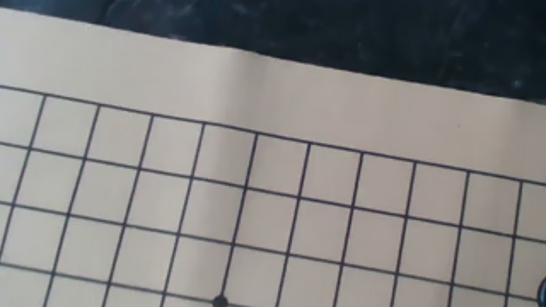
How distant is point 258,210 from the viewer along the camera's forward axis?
320 millimetres

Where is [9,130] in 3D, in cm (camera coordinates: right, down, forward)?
(-10.9, -1.0, 33.6)

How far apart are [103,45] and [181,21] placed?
1.37 inches

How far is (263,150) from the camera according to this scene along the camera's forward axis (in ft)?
1.067

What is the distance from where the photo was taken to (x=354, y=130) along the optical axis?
1.063 feet

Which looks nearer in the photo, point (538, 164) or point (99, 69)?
point (538, 164)

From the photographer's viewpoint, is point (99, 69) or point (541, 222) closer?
point (541, 222)

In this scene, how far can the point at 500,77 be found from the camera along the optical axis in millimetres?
324

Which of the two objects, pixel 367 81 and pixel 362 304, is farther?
pixel 367 81

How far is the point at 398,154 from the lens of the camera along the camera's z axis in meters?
0.320

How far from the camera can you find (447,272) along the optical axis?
1.010 feet

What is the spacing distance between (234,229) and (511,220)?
0.374 ft

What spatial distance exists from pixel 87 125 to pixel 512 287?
0.188 m

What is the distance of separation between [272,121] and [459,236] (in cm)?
9.2

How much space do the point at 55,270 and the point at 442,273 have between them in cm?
15.6

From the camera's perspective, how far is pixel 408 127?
1.057 feet

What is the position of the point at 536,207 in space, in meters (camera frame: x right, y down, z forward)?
(0.109, 0.022, 0.310)

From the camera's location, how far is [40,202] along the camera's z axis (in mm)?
328

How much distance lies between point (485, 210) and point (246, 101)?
0.363ft

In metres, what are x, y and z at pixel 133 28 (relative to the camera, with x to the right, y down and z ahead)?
(-0.060, -0.054, 0.342)

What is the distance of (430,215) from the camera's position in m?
0.313
